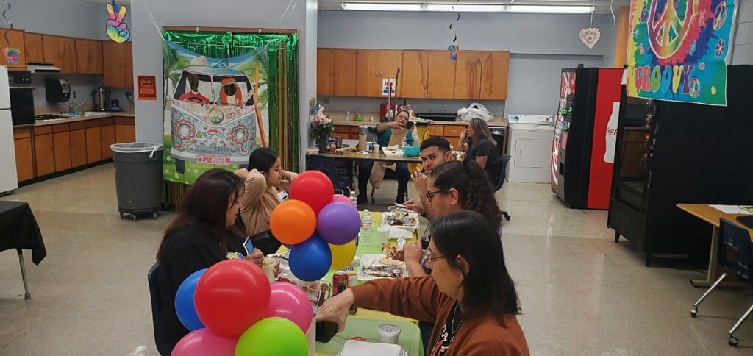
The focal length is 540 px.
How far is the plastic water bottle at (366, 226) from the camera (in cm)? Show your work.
Edges: (367, 209), (364, 244)
Actual size ≈ 25.9 cm
Apparent size = sqrt((367 - 364)^2 + (244 - 209)^2) = 35 px
Depth = focal length * actual size / apparent size = 540 * 25.9 / 35 = 399.6 cm
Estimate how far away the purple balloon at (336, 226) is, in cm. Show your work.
Edges: (316, 223), (361, 223)
Actual size ≈ 21.2 cm
Apparent size = 361 - 316 = 45 px
Depth = focal length * actual size / apparent size = 540 * 21.2 / 45 = 254.4 cm
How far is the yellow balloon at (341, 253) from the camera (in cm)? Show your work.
Edges: (354, 239), (330, 269)
Actual size ≈ 19.5 cm
Apparent size = sqrt((354 - 330)^2 + (269 - 239)^2) = 38 px
Depth = focal length * actual size / apparent size = 540 * 19.5 / 38 = 277.1 cm
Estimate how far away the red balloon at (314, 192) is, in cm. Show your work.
Edges: (294, 178), (331, 201)
Actual size ≈ 22.1 cm
Apparent size = sqrt((331 - 294)^2 + (201 - 178)^2) = 44 px
Depth = focal length * actual size / apparent size = 540 * 22.1 / 44 = 271.2 cm
